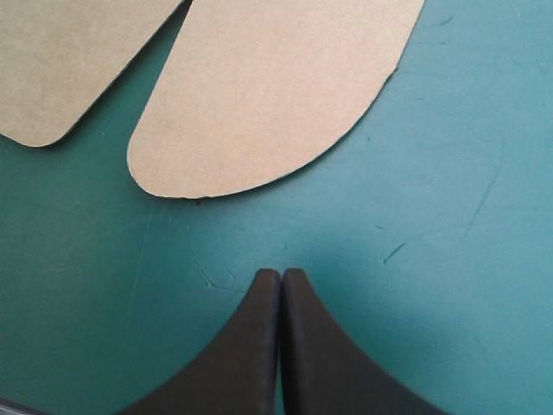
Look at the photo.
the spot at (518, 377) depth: 0.159 m
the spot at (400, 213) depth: 0.174 m
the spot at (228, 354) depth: 0.077 m
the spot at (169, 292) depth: 0.185 m
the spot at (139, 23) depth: 0.198 m
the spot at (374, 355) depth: 0.168 m
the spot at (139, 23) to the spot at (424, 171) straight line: 0.143 m
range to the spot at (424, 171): 0.175 m
